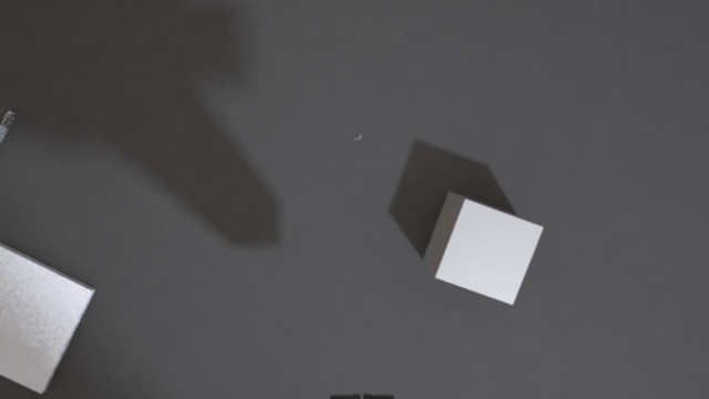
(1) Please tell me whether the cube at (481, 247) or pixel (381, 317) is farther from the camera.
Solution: pixel (381, 317)
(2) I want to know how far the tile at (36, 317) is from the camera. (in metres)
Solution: 0.230 m
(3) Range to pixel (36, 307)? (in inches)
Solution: 9.0 in
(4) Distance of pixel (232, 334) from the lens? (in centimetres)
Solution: 23.6 cm
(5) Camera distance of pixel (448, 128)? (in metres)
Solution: 0.229 m
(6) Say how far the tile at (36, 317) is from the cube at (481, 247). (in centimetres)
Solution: 17.8 cm
